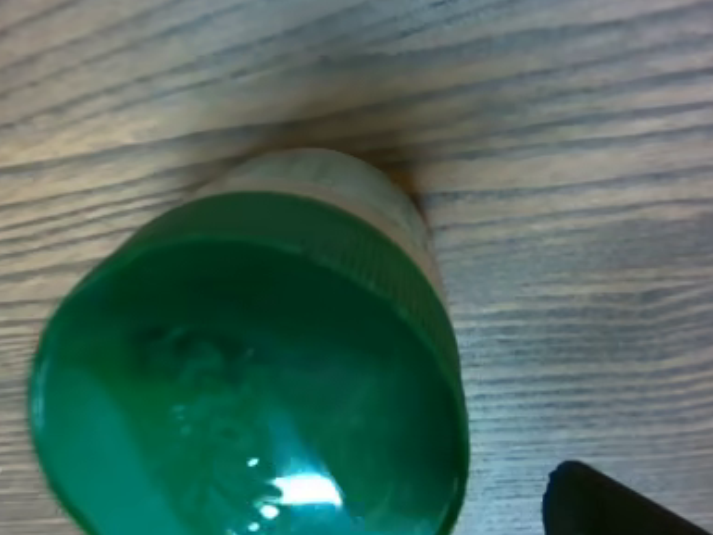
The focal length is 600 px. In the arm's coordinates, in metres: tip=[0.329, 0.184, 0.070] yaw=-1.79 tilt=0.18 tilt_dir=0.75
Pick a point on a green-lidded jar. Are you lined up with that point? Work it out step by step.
Green-lidded jar: pixel (249, 428)
Spot straight below the gripper: (269, 489)
Gap right in the image ≈ -0.001 m
Gap up in the image ≈ 0.015 m
Image right, in the arm's axes = (cos(yaw), sin(yaw)) = (cos(-1.79), sin(-1.79)) = (-0.217, -0.976)
Image up, in the arm's axes = (-sin(yaw), cos(yaw)) = (0.976, -0.217)
Move = gap right · image right + gap up · image up = -0.001 · (-0.217, -0.976) + 0.015 · (0.976, -0.217) = (0.015, -0.002) m
Target = tip + move = (0.329, 0.184) + (0.015, -0.002) = (0.344, 0.182) m
Distance to move = √(0.015² + (-0.002)²) = 0.015 m
Lined up (within 0.02 m)? 0.015 < 0.02, so yes
